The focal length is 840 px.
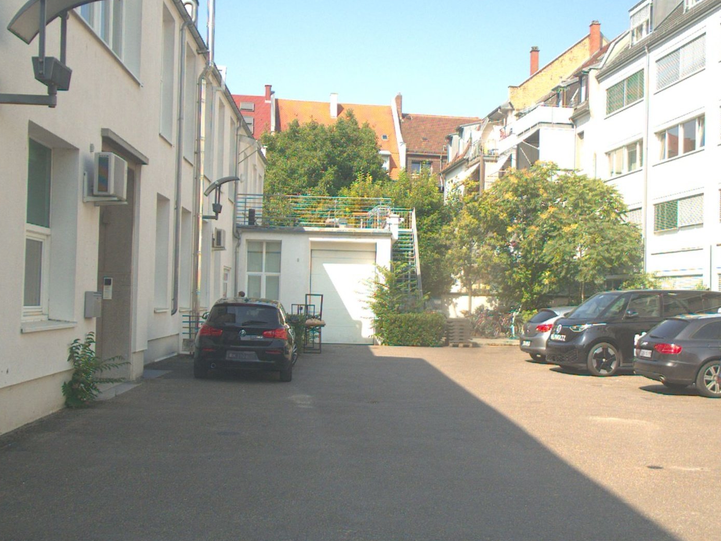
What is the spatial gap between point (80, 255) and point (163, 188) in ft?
25.6

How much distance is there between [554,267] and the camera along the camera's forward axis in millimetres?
36952

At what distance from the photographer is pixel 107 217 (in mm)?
13446

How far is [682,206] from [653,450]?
27998mm

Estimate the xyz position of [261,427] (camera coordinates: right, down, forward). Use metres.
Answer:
(-1.15, 1.73, 9.69)

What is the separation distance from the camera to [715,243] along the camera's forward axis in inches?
1263

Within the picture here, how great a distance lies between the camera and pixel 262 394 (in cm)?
1309

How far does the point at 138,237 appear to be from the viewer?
13.9 m

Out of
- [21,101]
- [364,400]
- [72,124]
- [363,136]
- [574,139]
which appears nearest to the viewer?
[21,101]

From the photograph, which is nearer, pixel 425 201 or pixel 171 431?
pixel 171 431

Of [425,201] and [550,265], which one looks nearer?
[550,265]

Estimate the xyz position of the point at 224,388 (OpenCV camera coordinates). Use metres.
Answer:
(-2.19, 1.81, 13.46)

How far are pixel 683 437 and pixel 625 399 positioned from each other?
3.57 meters

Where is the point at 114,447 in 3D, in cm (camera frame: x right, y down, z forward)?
(-234, 161, 800)

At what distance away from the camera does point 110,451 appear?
7.91m

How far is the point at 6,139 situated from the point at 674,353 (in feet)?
37.0

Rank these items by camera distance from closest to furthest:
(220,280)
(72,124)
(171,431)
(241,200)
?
(171,431), (72,124), (220,280), (241,200)

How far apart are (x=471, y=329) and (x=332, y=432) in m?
24.1

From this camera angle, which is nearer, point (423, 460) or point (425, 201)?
point (423, 460)

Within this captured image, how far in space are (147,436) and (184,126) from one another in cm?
1293

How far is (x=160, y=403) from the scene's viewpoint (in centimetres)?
1127

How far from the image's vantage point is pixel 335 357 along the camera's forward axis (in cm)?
2075

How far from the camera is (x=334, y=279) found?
31475mm
